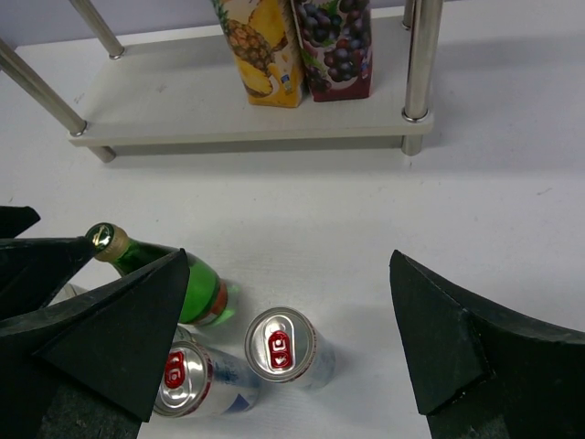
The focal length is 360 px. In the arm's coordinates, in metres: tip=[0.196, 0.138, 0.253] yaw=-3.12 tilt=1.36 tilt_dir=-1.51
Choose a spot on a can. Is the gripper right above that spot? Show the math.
Can: at (287, 351)
Where the gripper would land: (347, 347)
Gap right in the picture ≈ -0.029 m
Gap up in the picture ≈ -0.019 m
Picture right, in the arm's axes = (cos(yaw), sin(yaw)) = (cos(-3.12), sin(-3.12)) = (-1.000, -0.022)
Picture up, in the arm's axes = (-sin(yaw), cos(yaw)) = (0.022, -1.000)
Move = gap right × picture right + gap up × picture up = -0.029 × (-1.000, -0.022) + (-0.019) × (0.022, -1.000) = (0.029, 0.020) m
Target = tip + move = (0.196, 0.138) + (0.029, 0.020) = (0.225, 0.158) m
Distance to move = √(0.029² + 0.020²) = 0.035 m
Lined up (within 0.02 m)? 0.035 ≥ 0.02, so no
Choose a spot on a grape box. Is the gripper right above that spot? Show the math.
Grape box: at (334, 27)
Where the gripper would land: (347, 347)
Gap right in the picture ≈ 0.019 m, ignoring height (the point only appears left of the landing spot because of the viewpoint)
Gap up in the picture ≈ 0.275 m
Picture right, in the arm's axes = (cos(yaw), sin(yaw)) = (cos(-3.12), sin(-3.12)) = (-1.000, -0.022)
Picture up, in the arm's axes = (-sin(yaw), cos(yaw)) = (0.022, -1.000)
Move = gap right × picture right + gap up × picture up = 0.019 × (-1.000, -0.022) + 0.275 × (0.022, -1.000) = (-0.013, -0.275) m
Target = tip + move = (0.196, 0.138) + (-0.013, -0.275) = (0.183, -0.137) m
Distance to move = √((-0.013)² + (-0.275)²) = 0.275 m
Lined up (within 0.02 m)? 0.275 ≥ 0.02, so no
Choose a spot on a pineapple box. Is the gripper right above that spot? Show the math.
Pineapple box: at (257, 26)
Where the gripper would land: (347, 347)
Gap right in the picture ≈ -0.055 m
Gap up in the picture ≈ 0.278 m
Picture right, in the arm's axes = (cos(yaw), sin(yaw)) = (cos(-3.12), sin(-3.12)) = (-1.000, -0.022)
Picture up, in the arm's axes = (-sin(yaw), cos(yaw)) = (0.022, -1.000)
Move = gap right × picture right + gap up × picture up = -0.055 × (-1.000, -0.022) + 0.278 × (0.022, -1.000) = (0.061, -0.277) m
Target = tip + move = (0.196, 0.138) + (0.061, -0.277) = (0.257, -0.139) m
Distance to move = √(0.061² + (-0.277)²) = 0.284 m
Lined up (within 0.02 m)? 0.284 ≥ 0.02, so no
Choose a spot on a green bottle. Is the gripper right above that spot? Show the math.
Green bottle: at (129, 255)
Where the gripper would land: (347, 347)
Gap right in the picture ≈ -0.151 m
Gap up in the picture ≈ 0.050 m
Picture right, in the arm's axes = (cos(yaw), sin(yaw)) = (cos(-3.12), sin(-3.12)) = (-1.000, -0.022)
Picture up, in the arm's axes = (-sin(yaw), cos(yaw)) = (0.022, -1.000)
Move = gap right × picture right + gap up × picture up = -0.151 × (-1.000, -0.022) + 0.050 × (0.022, -1.000) = (0.152, -0.047) m
Target = tip + move = (0.196, 0.138) + (0.152, -0.047) = (0.348, 0.091) m
Distance to move = √(0.152² + (-0.047)²) = 0.159 m
Lined up (within 0.02 m)? 0.159 ≥ 0.02, so no
